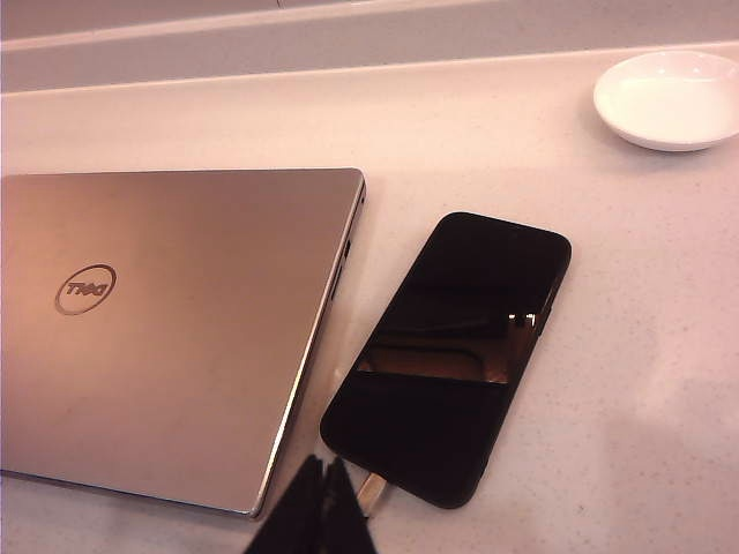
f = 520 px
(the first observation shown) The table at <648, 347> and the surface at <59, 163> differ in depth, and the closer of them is the table at <648, 347>.
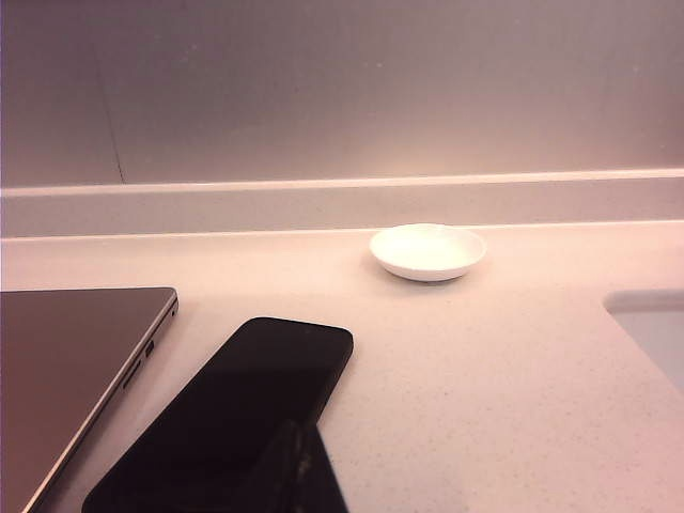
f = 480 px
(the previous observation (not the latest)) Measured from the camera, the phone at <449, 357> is 26.5 centimeters away.
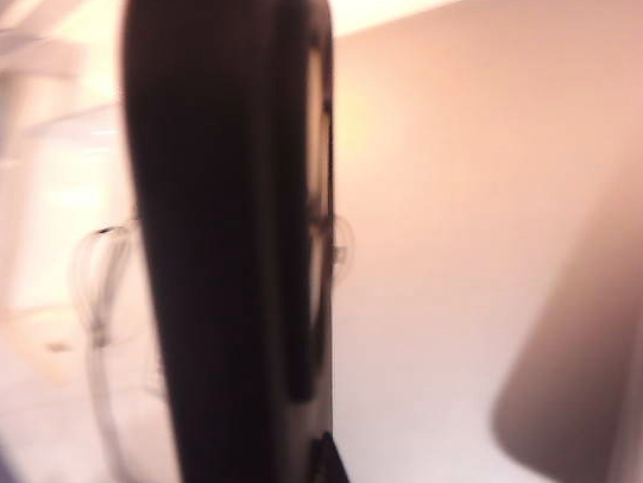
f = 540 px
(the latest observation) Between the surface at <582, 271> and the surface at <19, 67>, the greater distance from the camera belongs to the surface at <19, 67>.
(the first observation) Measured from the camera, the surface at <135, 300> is 32.0 centimeters away.
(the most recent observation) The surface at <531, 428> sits 17.9 centimeters from the camera.
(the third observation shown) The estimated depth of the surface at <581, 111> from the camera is 18.0 centimeters.
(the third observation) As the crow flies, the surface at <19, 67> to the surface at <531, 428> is 74.7 centimeters.
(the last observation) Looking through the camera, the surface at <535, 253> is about 18.5 centimeters away.
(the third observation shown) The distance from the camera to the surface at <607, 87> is 17.4 centimeters.
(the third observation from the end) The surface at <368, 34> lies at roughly 45.8 centimeters from the camera.
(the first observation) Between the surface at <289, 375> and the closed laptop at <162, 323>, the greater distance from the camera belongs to the closed laptop at <162, 323>.
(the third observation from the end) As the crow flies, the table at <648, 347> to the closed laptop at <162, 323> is 26.1 centimeters.
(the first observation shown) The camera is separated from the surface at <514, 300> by 27.9 centimeters.
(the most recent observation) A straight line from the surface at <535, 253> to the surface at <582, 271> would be 1.8 centimeters long.
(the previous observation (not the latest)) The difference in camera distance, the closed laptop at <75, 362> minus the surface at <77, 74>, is -18.7 centimeters.
